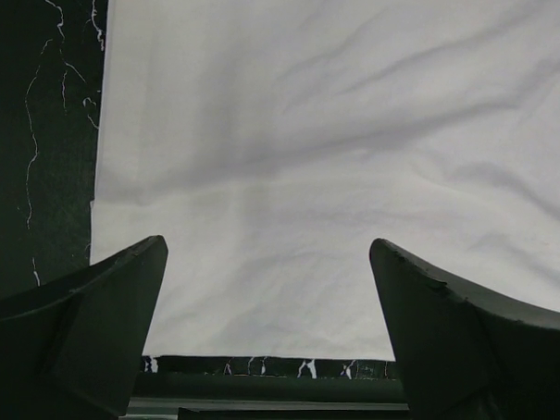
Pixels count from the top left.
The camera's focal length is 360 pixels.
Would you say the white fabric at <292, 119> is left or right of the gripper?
right
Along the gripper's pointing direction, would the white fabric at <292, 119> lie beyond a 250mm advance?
no
